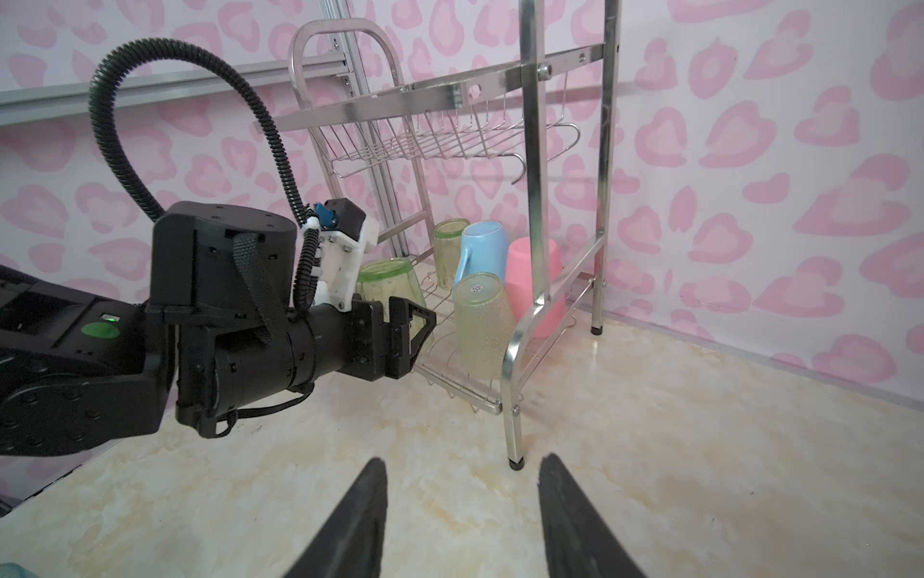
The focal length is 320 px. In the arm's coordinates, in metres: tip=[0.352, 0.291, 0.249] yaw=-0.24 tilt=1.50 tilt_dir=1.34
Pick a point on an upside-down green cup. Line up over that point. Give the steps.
Upside-down green cup: at (388, 283)
Spot straight below the gripper: below the image
Offset right in the image ≈ -0.079 m
Offset up in the image ≈ 0.229 m
Image right, in the arm's axes = (cos(yaw), sin(yaw)) = (cos(-0.24), sin(-0.24)) = (0.971, -0.238)
Image up, in the arm's axes = (-sin(yaw), cos(yaw)) = (0.238, 0.971)
Move = offset right × image right + offset up × image up = -0.079 × (0.971, -0.238) + 0.229 × (0.238, 0.971) = (-0.022, 0.241) m
Goal = tip + move = (0.352, 0.291) + (-0.022, 0.241) = (0.330, 0.532) m
Length of the move = √((-0.022)² + 0.241²) = 0.242 m
Lined up already (within 0.02 m)? 0.242 ≥ 0.02, so no
